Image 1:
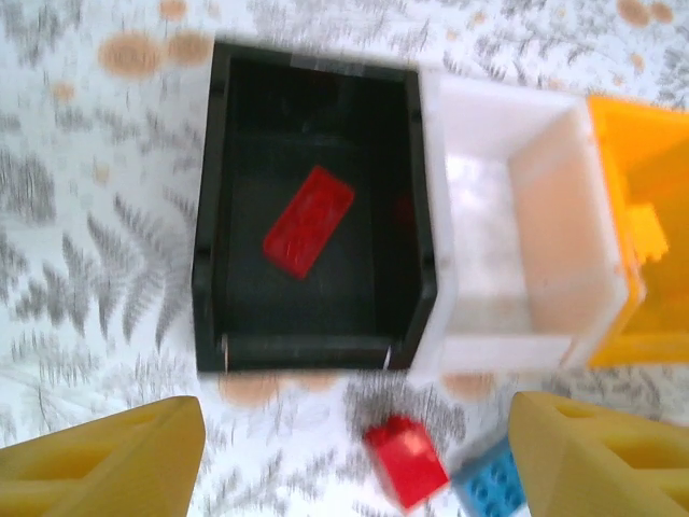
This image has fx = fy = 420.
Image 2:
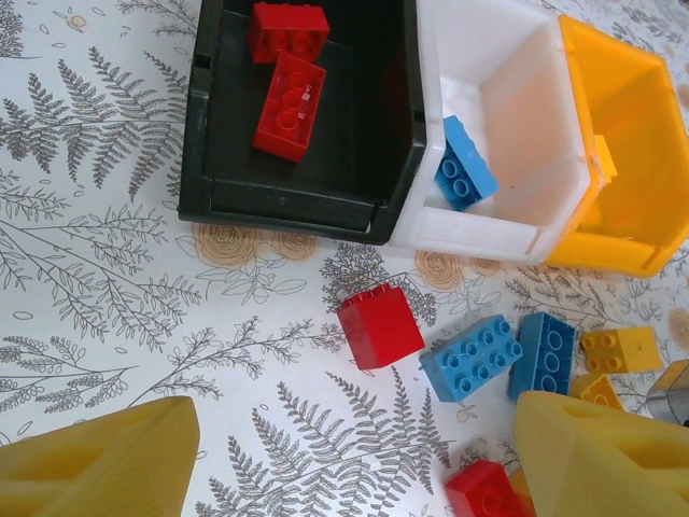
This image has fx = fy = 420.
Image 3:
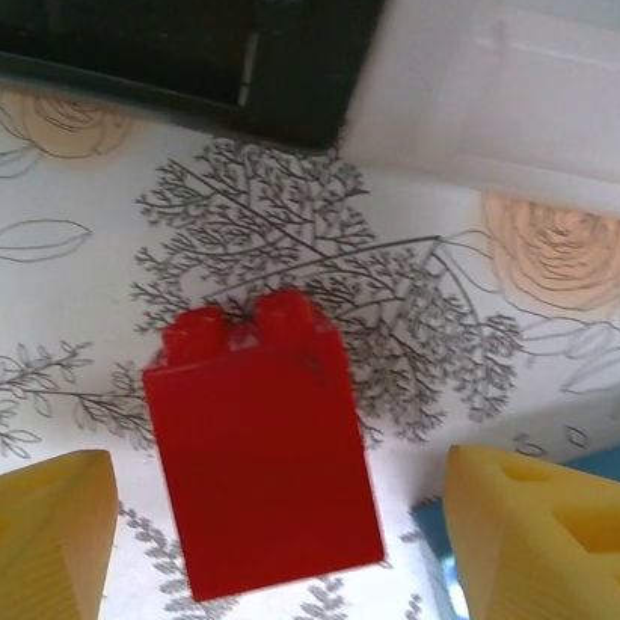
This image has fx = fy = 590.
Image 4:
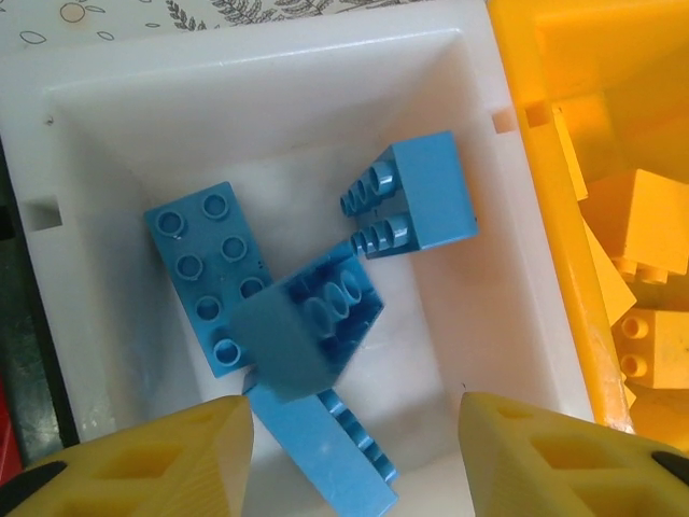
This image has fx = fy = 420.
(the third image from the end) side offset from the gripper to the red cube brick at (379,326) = Right: 1.5 cm
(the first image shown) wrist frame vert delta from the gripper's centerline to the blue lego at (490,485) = Down: 16.2 cm
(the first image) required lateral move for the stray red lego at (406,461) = Right
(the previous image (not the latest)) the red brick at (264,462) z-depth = 9.1 cm
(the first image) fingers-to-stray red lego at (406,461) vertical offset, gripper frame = Down: 13.3 cm
